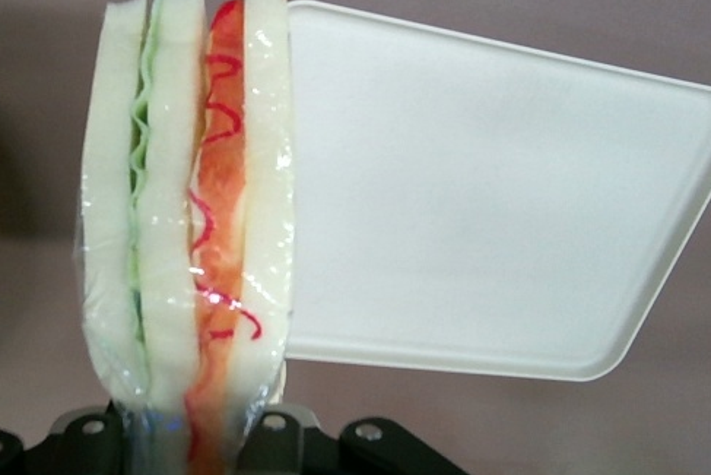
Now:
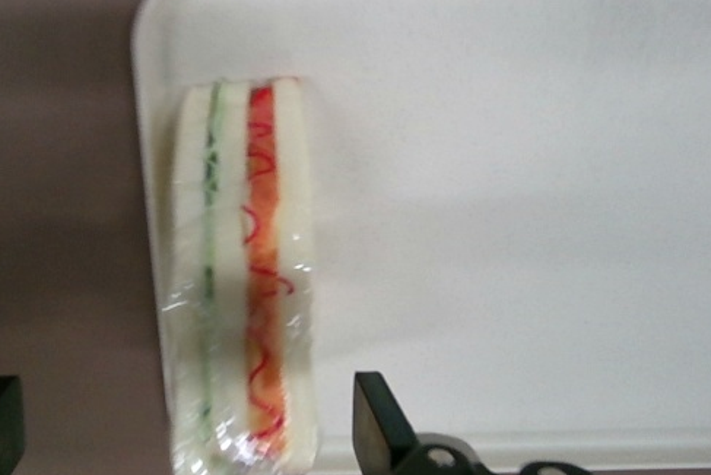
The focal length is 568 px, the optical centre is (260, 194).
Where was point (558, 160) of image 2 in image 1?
[479, 161]
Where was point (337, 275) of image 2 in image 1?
[335, 214]
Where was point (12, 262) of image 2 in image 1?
hidden
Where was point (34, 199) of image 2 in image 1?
hidden
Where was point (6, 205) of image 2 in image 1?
hidden
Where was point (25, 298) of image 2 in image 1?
hidden
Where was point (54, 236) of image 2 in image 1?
hidden
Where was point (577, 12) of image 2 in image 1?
[503, 74]
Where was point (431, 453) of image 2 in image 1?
on the gripper
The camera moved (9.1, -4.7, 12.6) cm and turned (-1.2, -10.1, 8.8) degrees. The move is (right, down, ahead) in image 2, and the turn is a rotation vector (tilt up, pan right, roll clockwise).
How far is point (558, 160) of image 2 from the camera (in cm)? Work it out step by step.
Same point in image 1: (479, 161)
Lens distortion: small
Corrected for the turn = (479, 161) rotated by (1.2, 10.1, -8.8) degrees = (594, 101)
Parallax in y = 101 - 160 = -59 px
Pixels from centre = 101 - 194 = -93 px
Depth = (focal length * move down - pixels from centre * move ahead) / parallax = (568 * (-4.7) - (-93) * 12.6) / (-59) = (-2669.6 - (-1171.8)) / (-59) = -1497.8 / (-59) = 25.4 cm
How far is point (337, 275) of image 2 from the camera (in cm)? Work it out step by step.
Same point in image 1: (335, 214)
Lens distortion: small
Corrected for the turn = (335, 214) rotated by (1.2, 10.1, -8.8) degrees = (441, 183)
Parallax in x = 441 - 337 = 104 px
Pixels from centre = 441 - 260 = 181 px
Depth = (focal length * move right - pixels from centre * move ahead) / parallax = (568 * 9.1 - 181 * 12.6) / 104 = (5168.8 - 2280.6) / 104 = 2888.2 / 104 = 27.8 cm
